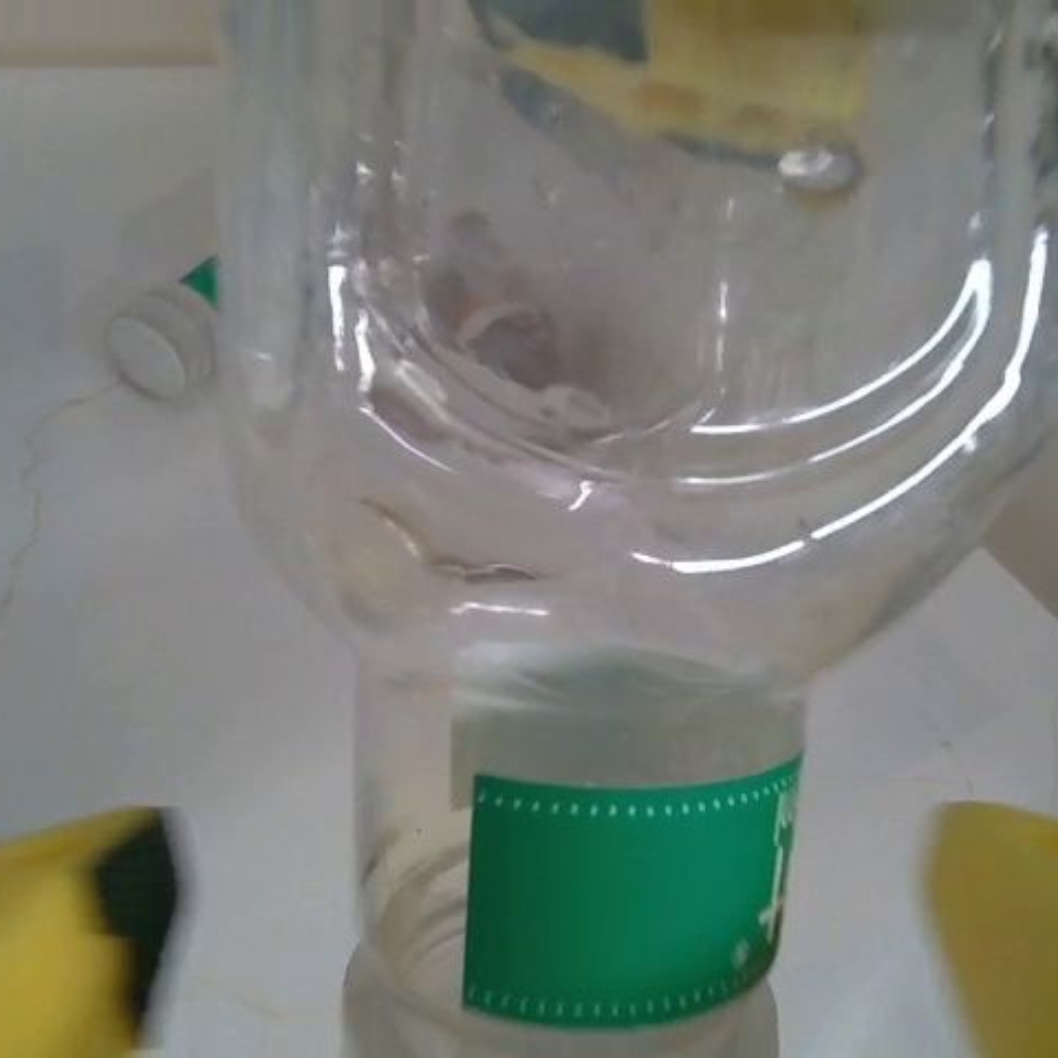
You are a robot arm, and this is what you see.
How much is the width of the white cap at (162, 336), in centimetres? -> 4.8 cm
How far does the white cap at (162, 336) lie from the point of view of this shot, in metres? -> 0.342 m
